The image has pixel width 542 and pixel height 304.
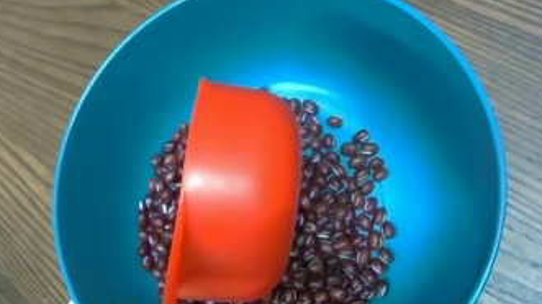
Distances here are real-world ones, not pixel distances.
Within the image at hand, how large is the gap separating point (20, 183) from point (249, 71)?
0.603 ft

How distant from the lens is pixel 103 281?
0.217 m

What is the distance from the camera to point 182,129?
267 millimetres

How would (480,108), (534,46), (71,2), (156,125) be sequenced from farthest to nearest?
(71,2) > (534,46) > (156,125) > (480,108)

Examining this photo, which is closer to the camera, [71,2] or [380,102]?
[380,102]

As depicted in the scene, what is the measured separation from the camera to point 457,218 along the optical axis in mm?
207

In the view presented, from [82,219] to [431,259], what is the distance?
0.144m

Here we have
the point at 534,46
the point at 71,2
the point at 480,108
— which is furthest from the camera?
the point at 71,2

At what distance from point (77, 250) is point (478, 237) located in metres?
0.150

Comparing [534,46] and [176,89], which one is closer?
[176,89]

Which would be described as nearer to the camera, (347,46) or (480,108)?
(480,108)

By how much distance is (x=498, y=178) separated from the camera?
17.6 centimetres

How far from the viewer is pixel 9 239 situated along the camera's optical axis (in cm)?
32.7

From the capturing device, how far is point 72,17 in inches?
14.36

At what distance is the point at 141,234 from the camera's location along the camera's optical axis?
24.8cm

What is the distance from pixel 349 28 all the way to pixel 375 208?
77 millimetres

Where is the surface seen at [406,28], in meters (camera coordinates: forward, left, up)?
(0.204, -0.047, 0.044)

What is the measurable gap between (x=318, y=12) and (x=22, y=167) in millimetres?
228

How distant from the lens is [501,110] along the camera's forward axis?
0.940ft

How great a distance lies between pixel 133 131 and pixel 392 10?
0.411ft

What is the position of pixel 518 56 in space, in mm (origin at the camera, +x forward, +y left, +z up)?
(293, -121, 47)

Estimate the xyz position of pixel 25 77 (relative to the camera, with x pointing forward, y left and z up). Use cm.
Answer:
(36.0, 17.5, 5.4)

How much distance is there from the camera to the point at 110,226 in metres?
0.237
